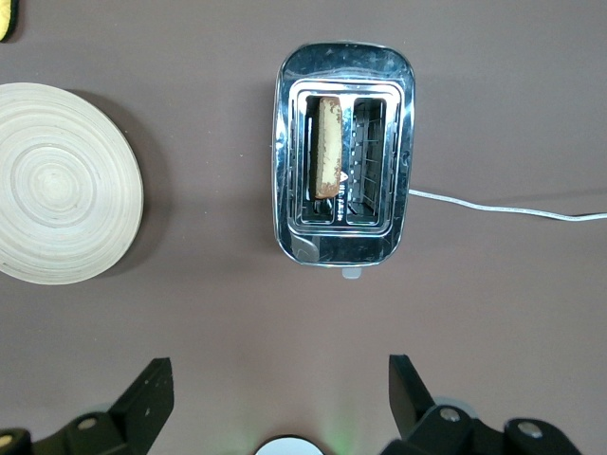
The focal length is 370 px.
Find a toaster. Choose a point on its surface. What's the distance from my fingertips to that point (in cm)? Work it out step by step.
Where the fingertips would meet: pixel (281, 362), depth: about 16.4 cm
Toaster: pixel (343, 195), depth: about 41.5 cm
Ahead = object depth - fingertip depth = 41.5 - 16.4 = 25.1 cm
Right of the fingertips: about 5.4 cm
Down from the fingertips: about -9.7 cm
Distance = sqrt(ahead^2 + right^2 + down^2) = sqrt(25.1^2 + 5.4^2 + (-9.7)^2) = 27.4 cm
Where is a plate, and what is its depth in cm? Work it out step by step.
Position in the image: (62, 185)
Edges: (72, 94), (72, 282)
Apparent span = 282 - 94 = 188 px
True span: about 28.6 cm
Depth = focal length * true span / apparent span = 370 * 28.6 / 188 = 56.3 cm
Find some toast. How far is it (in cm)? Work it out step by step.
Position in the image: (327, 159)
Edges: (326, 198), (332, 97)
Apparent span = sqrt((332 - 326)^2 + (198 - 97)^2) = 101 px
True span: about 10.1 cm
Depth = focal length * true span / apparent span = 370 * 10.1 / 101 = 37.0 cm
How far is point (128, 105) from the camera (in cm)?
55.8
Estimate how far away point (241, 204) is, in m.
0.594
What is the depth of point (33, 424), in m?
0.679
